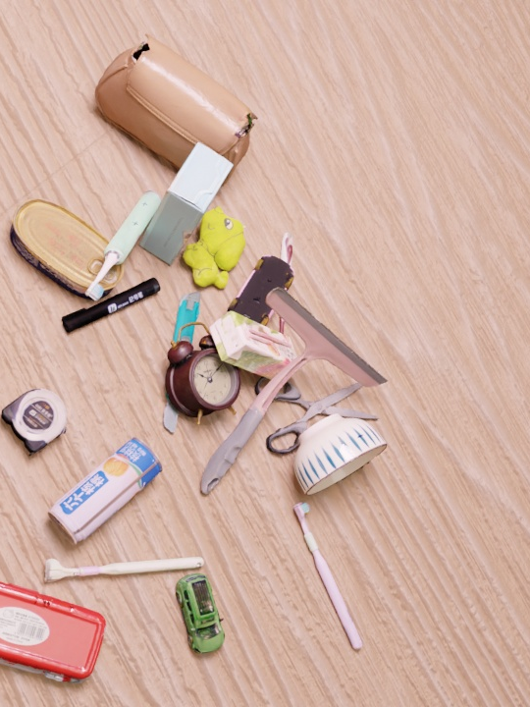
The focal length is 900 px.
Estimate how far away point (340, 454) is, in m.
1.067
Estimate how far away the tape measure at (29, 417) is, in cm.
104.2
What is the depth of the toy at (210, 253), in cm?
115.8
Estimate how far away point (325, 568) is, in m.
1.098
